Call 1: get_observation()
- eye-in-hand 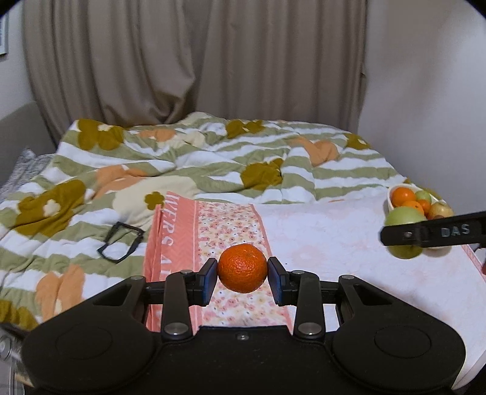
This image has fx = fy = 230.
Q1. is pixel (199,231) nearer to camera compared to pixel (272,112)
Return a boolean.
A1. true

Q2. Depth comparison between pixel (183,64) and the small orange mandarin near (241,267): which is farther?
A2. pixel (183,64)

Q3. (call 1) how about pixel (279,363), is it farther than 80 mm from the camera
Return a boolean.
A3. false

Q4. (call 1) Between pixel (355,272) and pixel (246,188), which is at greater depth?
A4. pixel (246,188)

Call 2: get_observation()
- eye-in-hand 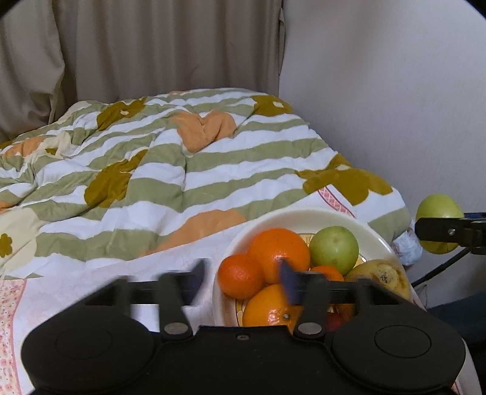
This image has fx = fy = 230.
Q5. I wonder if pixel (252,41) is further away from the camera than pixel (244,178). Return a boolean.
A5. true

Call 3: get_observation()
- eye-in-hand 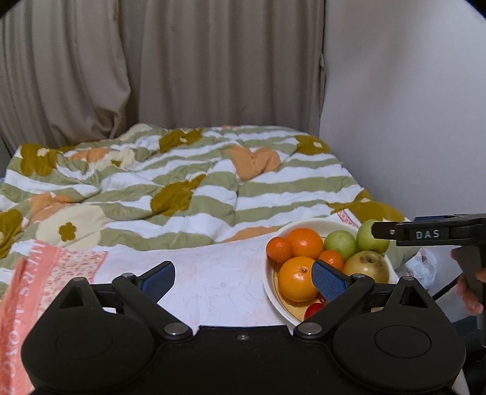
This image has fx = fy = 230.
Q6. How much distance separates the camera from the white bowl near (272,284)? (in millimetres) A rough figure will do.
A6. 282 mm

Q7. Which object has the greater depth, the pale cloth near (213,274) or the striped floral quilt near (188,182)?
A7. the striped floral quilt

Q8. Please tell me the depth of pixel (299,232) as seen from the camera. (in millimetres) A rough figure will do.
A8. 319 mm

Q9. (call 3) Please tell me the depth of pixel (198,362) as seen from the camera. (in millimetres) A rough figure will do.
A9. 48 mm

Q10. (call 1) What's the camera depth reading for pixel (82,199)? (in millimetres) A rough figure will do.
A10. 684 mm

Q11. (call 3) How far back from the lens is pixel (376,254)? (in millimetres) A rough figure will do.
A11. 265 mm

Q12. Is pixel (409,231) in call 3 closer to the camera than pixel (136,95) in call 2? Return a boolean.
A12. true

